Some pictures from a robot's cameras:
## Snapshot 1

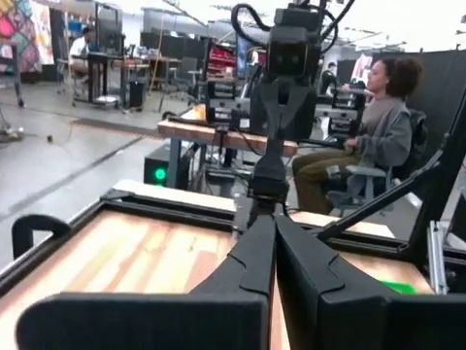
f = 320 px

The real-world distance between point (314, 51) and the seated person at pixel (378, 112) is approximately 1.81 m.
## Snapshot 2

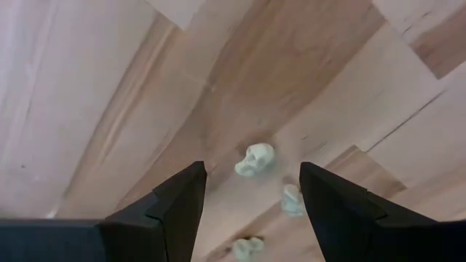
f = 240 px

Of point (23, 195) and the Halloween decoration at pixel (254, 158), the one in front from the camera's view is the Halloween decoration at pixel (254, 158).
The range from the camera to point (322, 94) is 0.10 m.
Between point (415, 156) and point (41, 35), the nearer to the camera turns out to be point (41, 35).
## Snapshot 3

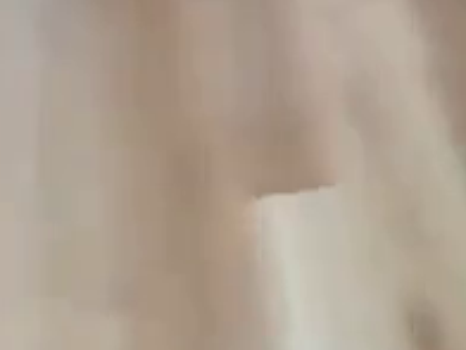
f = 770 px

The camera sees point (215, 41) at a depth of 0.35 m.
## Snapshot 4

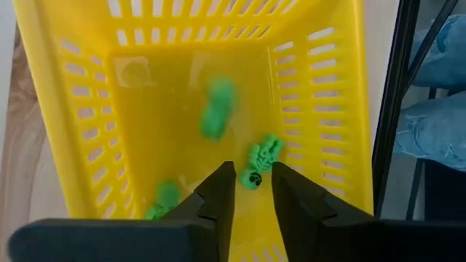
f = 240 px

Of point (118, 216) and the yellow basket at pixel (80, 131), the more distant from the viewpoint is point (118, 216).
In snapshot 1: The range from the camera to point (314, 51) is 0.35 m.
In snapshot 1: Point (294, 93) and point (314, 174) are 1.83 m apart.
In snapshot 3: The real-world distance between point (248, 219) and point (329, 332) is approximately 0.06 m.
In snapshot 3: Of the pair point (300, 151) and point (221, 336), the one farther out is point (300, 151).
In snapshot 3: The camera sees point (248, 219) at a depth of 0.30 m.
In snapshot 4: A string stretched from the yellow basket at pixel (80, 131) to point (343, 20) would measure 0.11 m.
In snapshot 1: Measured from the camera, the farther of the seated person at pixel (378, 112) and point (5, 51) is point (5, 51).
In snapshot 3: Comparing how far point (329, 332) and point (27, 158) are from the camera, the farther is point (27, 158).
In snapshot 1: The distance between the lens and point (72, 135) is 4.27 m.
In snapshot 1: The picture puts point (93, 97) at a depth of 5.75 m.
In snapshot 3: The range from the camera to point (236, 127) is 0.33 m.
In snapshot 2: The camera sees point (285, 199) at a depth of 0.13 m.
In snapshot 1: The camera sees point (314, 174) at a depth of 2.11 m.
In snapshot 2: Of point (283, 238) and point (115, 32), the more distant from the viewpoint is point (283, 238).
